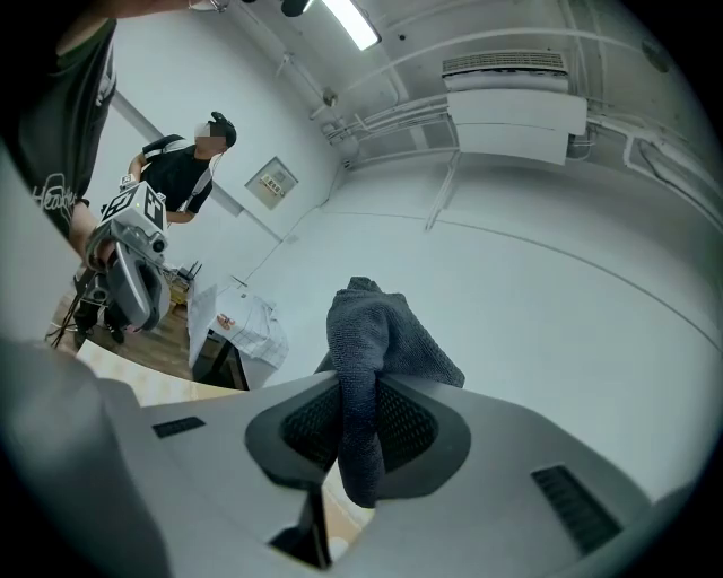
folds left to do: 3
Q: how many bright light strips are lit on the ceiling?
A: there is one bright light strip lit.
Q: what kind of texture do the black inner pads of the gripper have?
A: they have a raised, grid-like texture.
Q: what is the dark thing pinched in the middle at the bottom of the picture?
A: cloth
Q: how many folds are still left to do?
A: 3 folds
Q: Which is closer to the camera if you compare pixel (380, 278) and the cloth at (380, 338)? Format: JSON
A: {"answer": "cloth at (380, 338)"}
